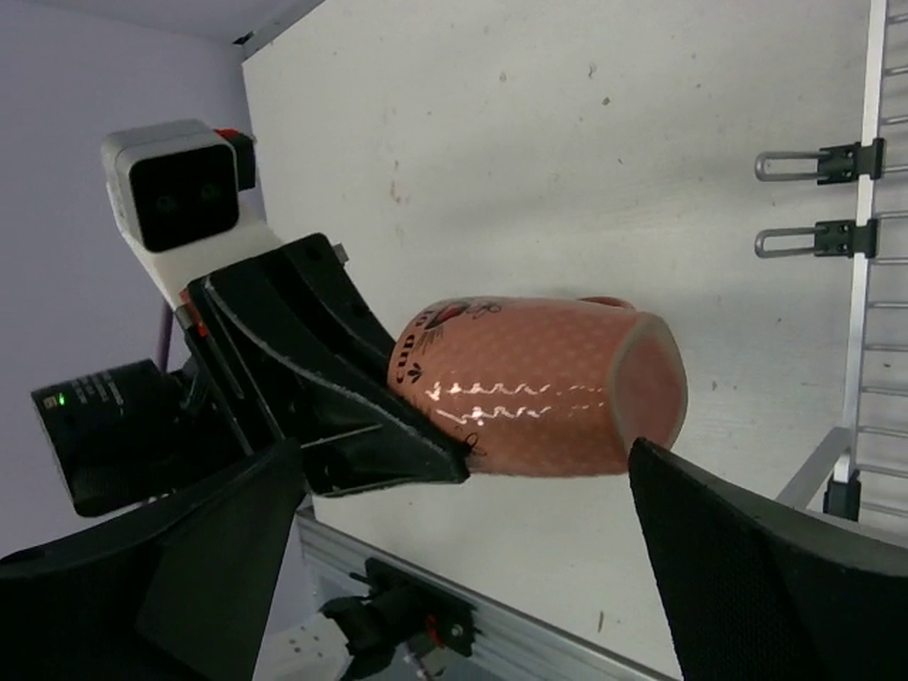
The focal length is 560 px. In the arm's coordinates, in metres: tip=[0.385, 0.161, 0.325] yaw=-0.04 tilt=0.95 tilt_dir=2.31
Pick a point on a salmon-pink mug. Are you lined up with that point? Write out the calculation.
Salmon-pink mug: pixel (549, 386)
Spot straight below the gripper: (521, 393)
Error right in the picture: about 0.009 m
Error up in the picture: about 0.003 m
Picture right, in the arm's axes = (cos(yaw), sin(yaw)) = (cos(-0.04), sin(-0.04)) = (0.999, -0.040)
Picture up, in the arm's axes = (-sin(yaw), cos(yaw)) = (0.040, 0.999)
Move = error right * picture right + error up * picture up = 0.009 * (0.999, -0.040) + 0.003 * (0.040, 0.999) = (0.009, 0.003) m
Target = tip + move = (0.385, 0.161) + (0.009, 0.003) = (0.394, 0.164) m
Length of the move = sqrt(0.009^2 + 0.003^2) = 0.009 m
Lined up (within 0.02 m)? 0.009 < 0.02, so yes
